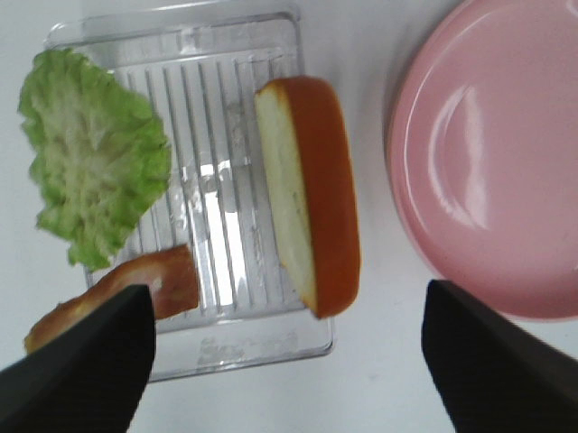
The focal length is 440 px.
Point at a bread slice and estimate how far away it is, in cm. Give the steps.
Location: (303, 137)
Endpoints: (294, 77), (330, 314)
Apparent size = sqrt((330 - 294)^2 + (314 - 77)^2) = 240 px
Actual size ≈ 9.3 cm
Distance from the camera = focal length * actual size / apparent size = 440 * 9.3 / 240 = 17.1 cm
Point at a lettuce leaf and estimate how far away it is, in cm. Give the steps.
Location: (101, 166)
Endpoints: (81, 54), (114, 253)
Apparent size = sqrt((114 - 81)^2 + (253 - 54)^2) = 202 px
Actual size ≈ 11.2 cm
Distance from the camera = focal length * actual size / apparent size = 440 * 11.2 / 202 = 24.4 cm
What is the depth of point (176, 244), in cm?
29.5
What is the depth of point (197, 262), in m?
0.296
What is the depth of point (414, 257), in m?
0.304
